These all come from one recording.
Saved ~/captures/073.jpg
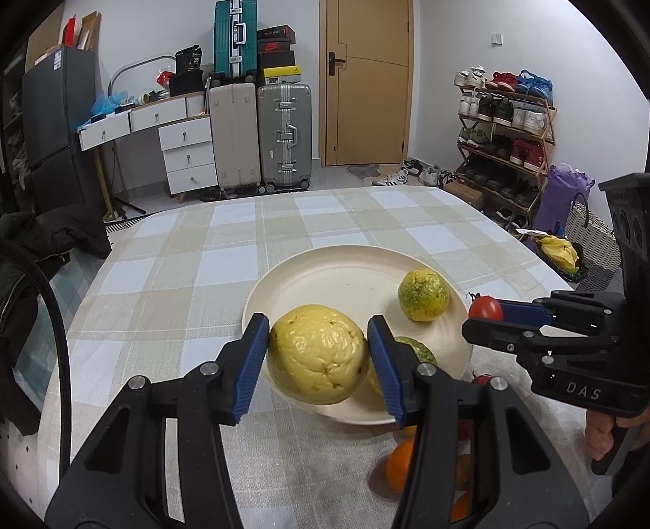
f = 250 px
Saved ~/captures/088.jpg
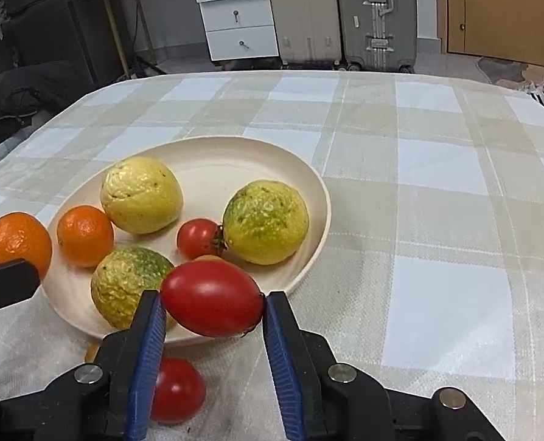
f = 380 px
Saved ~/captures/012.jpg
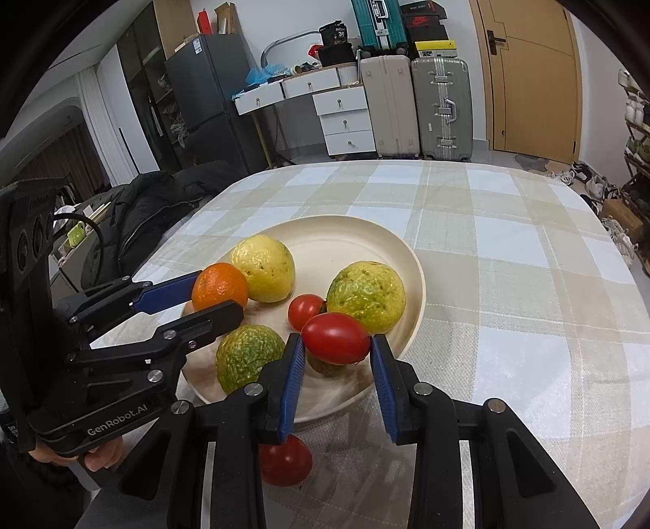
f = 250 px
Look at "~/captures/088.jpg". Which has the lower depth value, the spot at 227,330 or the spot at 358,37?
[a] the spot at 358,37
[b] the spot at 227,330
[b] the spot at 227,330
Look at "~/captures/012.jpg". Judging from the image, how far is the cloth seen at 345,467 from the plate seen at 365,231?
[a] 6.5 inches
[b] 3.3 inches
[a] 6.5 inches
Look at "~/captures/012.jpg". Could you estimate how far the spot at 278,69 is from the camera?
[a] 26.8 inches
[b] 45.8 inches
[b] 45.8 inches
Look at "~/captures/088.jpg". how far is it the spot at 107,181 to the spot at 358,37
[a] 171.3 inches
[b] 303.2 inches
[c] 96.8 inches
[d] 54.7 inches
[d] 54.7 inches
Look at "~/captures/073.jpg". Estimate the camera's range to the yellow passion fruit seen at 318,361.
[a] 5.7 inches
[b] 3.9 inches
[b] 3.9 inches
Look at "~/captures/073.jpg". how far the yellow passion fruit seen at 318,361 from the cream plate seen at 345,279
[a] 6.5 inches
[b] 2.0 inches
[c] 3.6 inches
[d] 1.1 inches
[a] 6.5 inches
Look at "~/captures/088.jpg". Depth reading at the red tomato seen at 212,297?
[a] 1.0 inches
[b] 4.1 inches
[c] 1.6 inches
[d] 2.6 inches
[b] 4.1 inches
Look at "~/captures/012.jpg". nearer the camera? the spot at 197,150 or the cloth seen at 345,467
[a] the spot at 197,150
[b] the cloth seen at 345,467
[b] the cloth seen at 345,467
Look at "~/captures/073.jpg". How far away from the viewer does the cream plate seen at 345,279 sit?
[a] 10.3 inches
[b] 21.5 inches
[a] 10.3 inches
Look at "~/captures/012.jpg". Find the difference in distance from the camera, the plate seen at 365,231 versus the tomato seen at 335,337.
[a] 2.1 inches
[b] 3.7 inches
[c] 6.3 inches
[b] 3.7 inches
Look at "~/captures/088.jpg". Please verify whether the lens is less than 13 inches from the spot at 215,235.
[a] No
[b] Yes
[b] Yes
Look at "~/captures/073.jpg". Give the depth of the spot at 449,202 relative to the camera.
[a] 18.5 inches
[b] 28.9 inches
[a] 18.5 inches
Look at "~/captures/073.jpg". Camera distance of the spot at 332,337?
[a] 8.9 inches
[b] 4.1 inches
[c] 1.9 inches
[b] 4.1 inches
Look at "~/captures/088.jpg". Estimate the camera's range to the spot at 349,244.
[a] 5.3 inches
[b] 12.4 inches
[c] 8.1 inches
[c] 8.1 inches
